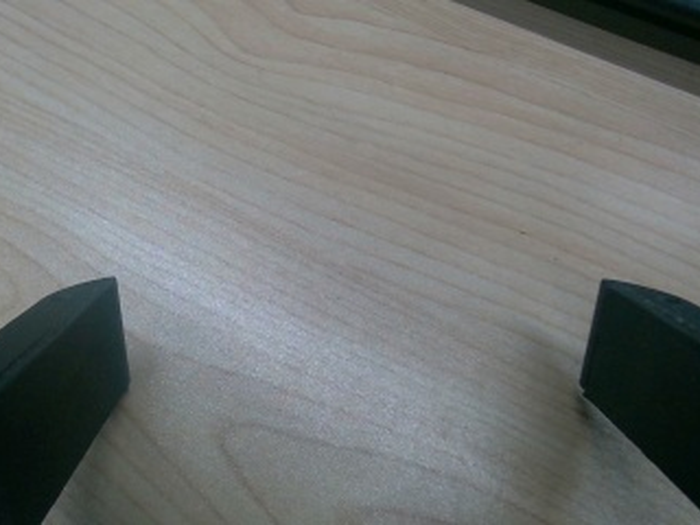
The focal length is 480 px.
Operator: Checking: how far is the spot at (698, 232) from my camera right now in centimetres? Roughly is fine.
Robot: 12 cm.
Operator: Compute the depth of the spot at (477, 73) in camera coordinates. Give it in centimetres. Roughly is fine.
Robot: 14 cm.
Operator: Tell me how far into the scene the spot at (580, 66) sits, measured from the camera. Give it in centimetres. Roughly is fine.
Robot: 15 cm.
